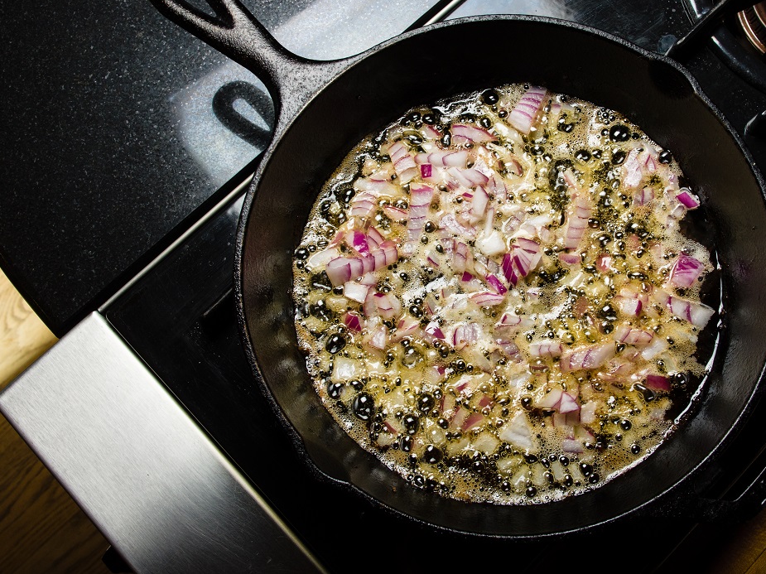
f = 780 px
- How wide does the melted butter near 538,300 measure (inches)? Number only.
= 10.0
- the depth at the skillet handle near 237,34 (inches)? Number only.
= 17.2
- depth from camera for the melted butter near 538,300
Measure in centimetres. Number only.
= 48.4
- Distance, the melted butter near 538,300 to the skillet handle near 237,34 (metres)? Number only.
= 0.233
